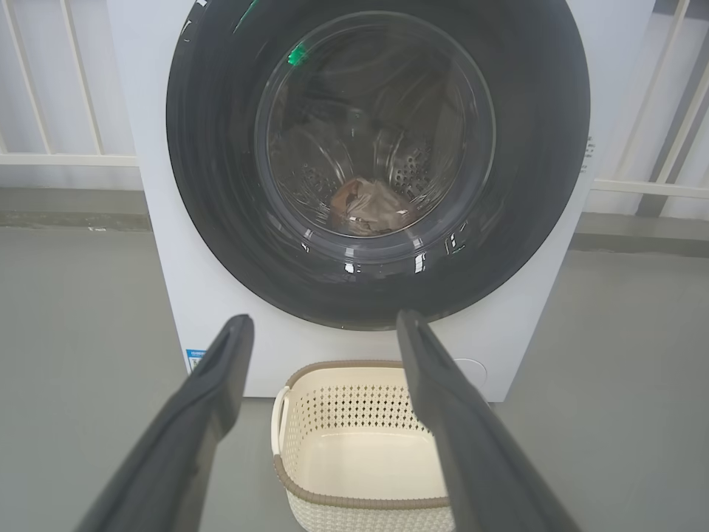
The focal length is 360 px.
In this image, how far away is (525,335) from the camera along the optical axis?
0.584 metres

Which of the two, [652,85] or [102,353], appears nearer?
[102,353]

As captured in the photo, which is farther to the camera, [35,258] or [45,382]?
[35,258]

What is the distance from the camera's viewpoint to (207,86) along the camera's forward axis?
365 millimetres

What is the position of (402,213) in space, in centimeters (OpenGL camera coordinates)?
(7.1, 7.7, -54.2)

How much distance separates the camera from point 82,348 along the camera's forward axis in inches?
28.86

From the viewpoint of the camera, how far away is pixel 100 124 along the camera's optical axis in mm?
1065

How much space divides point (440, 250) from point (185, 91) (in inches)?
13.99

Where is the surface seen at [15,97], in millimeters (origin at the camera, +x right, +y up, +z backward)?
(-1058, 529, -1023)

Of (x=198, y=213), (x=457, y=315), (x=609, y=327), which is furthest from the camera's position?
(x=609, y=327)

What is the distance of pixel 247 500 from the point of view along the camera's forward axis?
505 mm

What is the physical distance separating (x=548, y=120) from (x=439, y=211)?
173 millimetres

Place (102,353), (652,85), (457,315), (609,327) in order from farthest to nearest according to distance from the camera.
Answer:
1. (652,85)
2. (609,327)
3. (102,353)
4. (457,315)

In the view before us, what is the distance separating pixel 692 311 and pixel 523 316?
0.773 m

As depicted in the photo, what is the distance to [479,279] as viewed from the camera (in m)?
0.474

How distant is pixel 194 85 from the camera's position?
35.9 cm

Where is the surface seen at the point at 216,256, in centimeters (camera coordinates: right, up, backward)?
(-17.8, 1.1, -45.9)

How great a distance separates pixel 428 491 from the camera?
53.3 cm

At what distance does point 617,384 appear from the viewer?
73.7cm

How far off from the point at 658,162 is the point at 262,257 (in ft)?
4.882

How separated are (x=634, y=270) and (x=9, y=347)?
1.691 meters

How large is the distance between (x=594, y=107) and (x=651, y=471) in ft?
1.835
